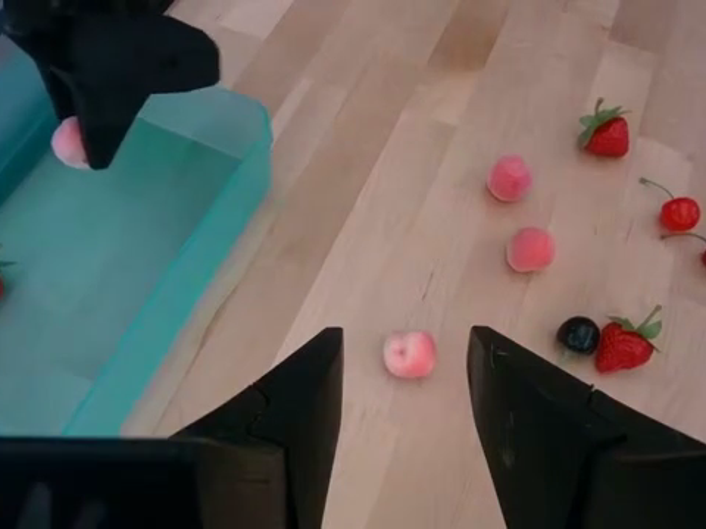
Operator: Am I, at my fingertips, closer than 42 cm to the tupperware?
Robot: yes
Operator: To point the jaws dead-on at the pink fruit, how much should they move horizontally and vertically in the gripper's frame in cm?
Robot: 2 cm to the right, 9 cm down
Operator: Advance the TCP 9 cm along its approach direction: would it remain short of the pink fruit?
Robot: yes
